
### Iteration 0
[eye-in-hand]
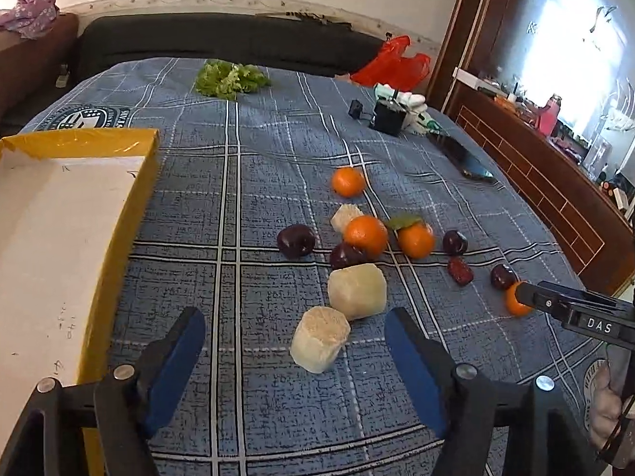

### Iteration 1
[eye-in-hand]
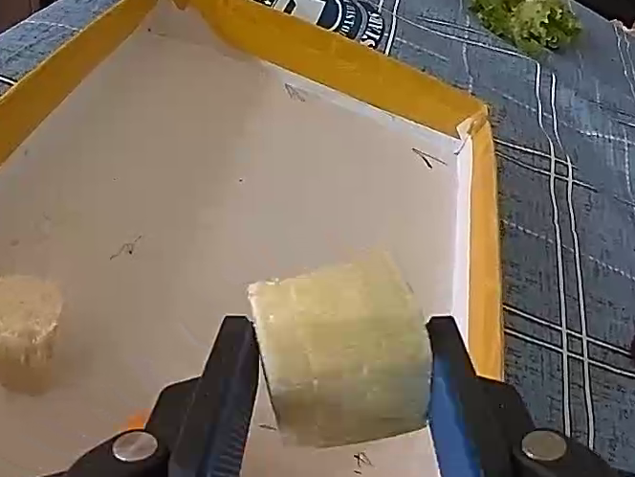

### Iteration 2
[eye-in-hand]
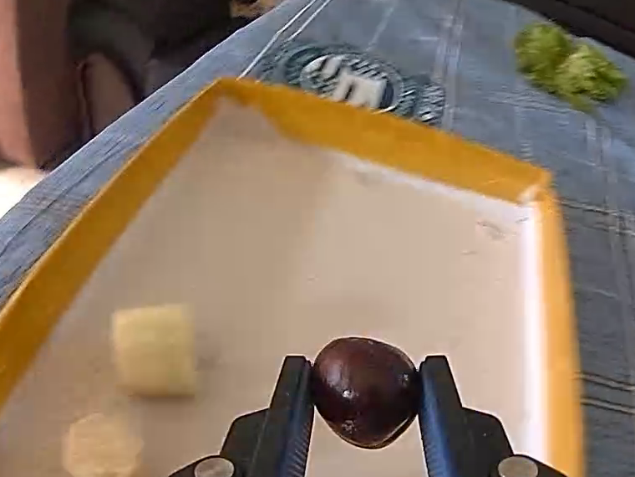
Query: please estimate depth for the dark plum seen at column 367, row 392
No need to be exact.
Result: Its depth is about 104 mm.
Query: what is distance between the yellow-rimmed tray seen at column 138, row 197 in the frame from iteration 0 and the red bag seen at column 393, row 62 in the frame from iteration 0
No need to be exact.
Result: Somewhere around 1202 mm.
